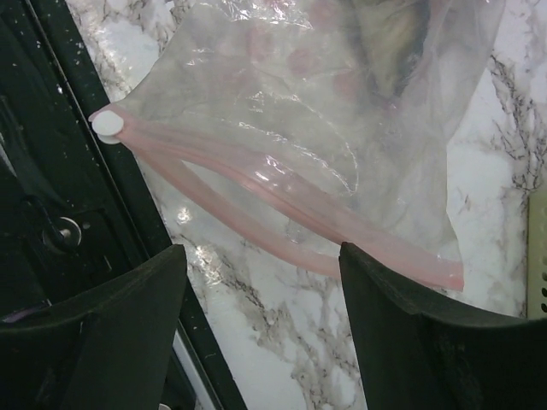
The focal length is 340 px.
Would pulling the white slider to the right bring it closer to the centre of the photo?
yes
If the white slider switched sides relative to the gripper, would it end up on the camera's right?
yes
